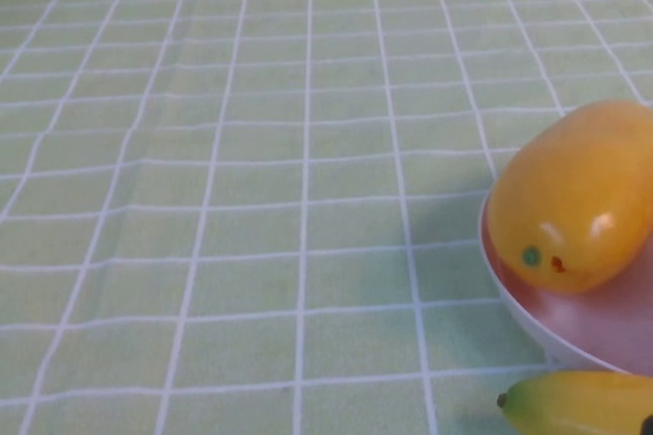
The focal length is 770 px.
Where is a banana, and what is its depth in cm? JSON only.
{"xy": [579, 417], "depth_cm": 23.3}
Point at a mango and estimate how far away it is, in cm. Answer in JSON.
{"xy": [579, 198], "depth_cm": 26.8}
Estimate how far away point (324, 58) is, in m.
0.493
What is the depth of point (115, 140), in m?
0.419
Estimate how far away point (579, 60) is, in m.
0.486
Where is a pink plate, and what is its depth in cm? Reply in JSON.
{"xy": [625, 325], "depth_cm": 29.9}
